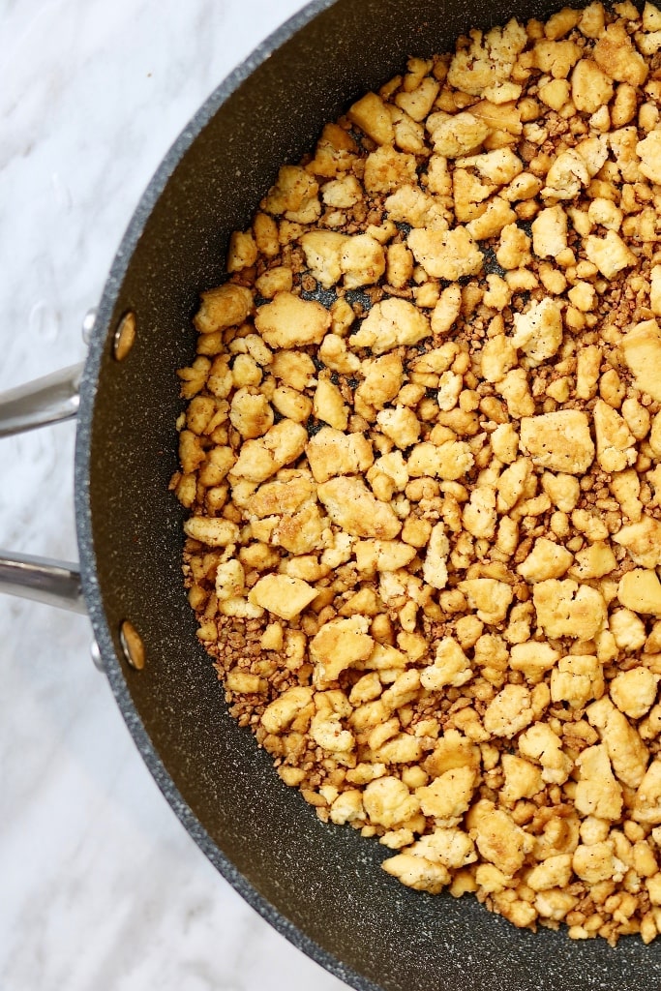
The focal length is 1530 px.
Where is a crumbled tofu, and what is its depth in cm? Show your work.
Pixel: (619, 741)
Opposite edges: (599, 700), (641, 781)
Apparent span = sqrt((641 - 599)^2 + (781 - 700)^2) = 91 px
Physical span: about 2.5 cm
Distance = focal length * physical span / apparent span = 1530 * 2.5 / 91 = 42.0 cm
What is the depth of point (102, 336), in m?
0.378
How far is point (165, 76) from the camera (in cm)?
45.3
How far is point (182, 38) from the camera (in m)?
0.453
